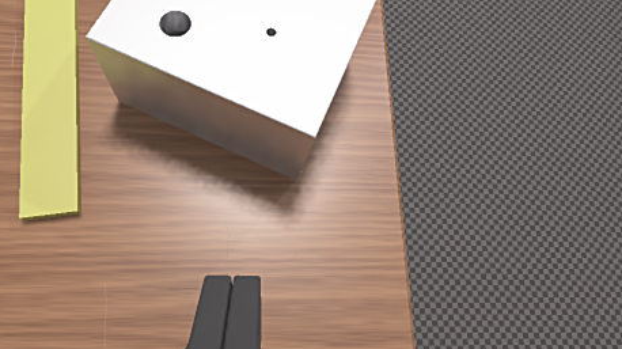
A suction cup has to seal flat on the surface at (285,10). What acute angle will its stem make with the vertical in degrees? 0
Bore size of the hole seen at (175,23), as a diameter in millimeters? 12
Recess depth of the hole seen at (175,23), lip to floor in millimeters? 13
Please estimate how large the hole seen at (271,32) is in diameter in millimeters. 4
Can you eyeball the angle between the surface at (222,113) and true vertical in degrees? 0
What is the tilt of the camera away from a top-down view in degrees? 20
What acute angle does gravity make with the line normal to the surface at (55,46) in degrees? 0
